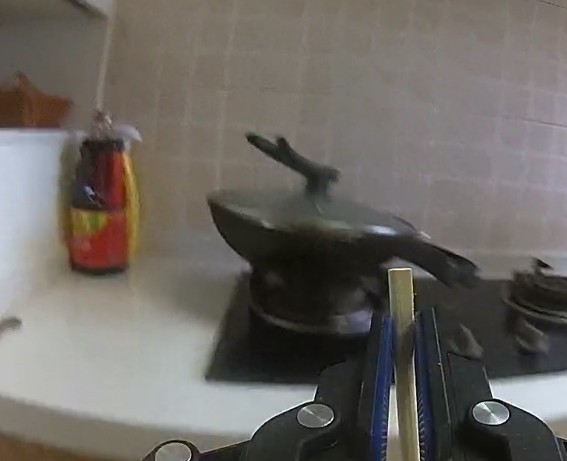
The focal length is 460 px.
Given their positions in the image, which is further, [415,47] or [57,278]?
[415,47]

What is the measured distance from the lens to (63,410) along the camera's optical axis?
1.302 feet

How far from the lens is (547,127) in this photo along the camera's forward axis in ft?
2.986

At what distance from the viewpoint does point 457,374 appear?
0.091m

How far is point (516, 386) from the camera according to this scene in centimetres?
45.8

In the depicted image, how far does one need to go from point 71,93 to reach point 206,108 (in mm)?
315

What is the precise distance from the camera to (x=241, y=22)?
0.892 meters

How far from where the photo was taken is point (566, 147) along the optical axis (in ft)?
3.007

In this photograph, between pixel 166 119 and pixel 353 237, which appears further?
pixel 166 119

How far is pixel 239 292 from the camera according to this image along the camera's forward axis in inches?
29.89

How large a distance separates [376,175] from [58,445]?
77.6 cm

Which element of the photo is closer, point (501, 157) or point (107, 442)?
point (107, 442)

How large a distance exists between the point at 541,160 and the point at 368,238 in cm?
66.8

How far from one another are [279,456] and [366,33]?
37.31 inches

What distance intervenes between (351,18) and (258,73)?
0.739 ft

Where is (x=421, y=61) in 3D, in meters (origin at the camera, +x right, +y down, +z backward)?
(0.283, -0.363, -0.895)

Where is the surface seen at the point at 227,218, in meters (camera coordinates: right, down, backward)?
(-0.075, -0.016, -0.608)

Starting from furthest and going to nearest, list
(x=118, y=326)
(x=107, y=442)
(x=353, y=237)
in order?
(x=118, y=326) → (x=353, y=237) → (x=107, y=442)

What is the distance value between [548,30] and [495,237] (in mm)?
521

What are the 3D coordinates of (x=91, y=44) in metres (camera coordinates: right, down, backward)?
(-0.441, -0.383, -0.876)

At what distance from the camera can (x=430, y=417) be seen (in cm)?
8.1

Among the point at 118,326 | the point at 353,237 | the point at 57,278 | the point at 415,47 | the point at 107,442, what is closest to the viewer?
the point at 107,442

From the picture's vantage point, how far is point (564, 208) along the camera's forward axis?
944mm
